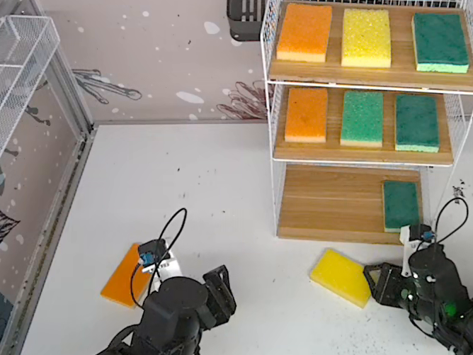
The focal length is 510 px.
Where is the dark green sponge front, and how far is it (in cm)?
(416, 116), 86.1 cm
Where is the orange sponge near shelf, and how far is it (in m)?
(305, 118), 0.873 m
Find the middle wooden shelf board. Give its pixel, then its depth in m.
(332, 149), 0.858 m
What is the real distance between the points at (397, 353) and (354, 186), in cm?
36.1
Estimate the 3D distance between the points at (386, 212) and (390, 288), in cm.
20.7
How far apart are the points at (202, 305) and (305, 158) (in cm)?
32.7
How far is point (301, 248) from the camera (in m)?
1.006
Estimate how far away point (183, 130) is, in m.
1.231
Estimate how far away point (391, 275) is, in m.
0.850
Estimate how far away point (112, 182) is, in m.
1.126
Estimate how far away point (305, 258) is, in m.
1.002
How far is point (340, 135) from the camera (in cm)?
84.4
